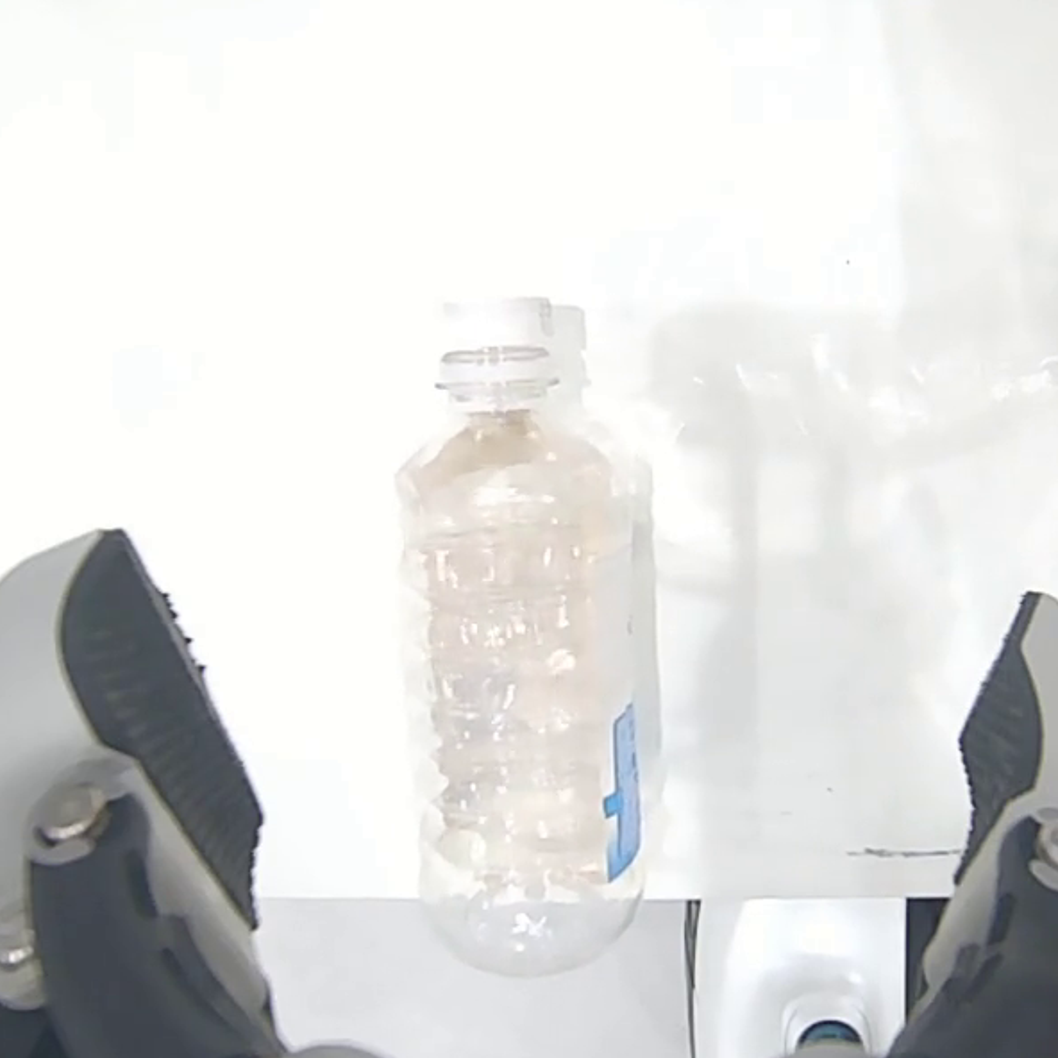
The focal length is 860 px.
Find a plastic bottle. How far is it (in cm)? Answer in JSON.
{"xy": [513, 510], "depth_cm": 20.4}
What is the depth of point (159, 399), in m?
0.258
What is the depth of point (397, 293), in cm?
24.6
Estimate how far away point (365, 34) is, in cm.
22.9
